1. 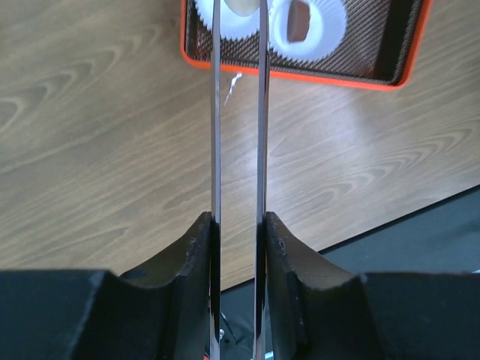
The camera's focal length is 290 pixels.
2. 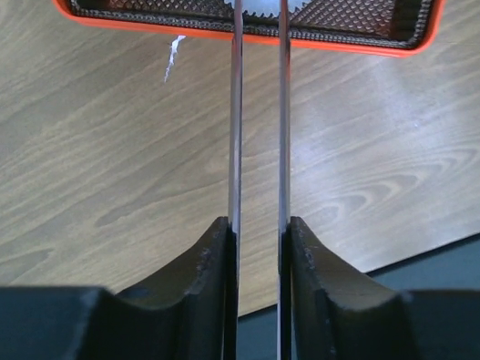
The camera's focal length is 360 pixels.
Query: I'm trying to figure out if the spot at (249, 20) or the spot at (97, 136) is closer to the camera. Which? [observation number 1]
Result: The spot at (249, 20).
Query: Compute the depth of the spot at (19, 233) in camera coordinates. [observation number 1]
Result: 33.5 cm.
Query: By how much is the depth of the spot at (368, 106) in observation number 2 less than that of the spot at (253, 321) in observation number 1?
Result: 14.7 cm.
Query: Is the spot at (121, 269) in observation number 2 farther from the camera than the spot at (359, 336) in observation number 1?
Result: Yes.
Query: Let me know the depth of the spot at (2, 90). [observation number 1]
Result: 28.5 cm.
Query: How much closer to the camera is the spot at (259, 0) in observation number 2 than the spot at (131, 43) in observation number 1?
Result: 8.2 cm.
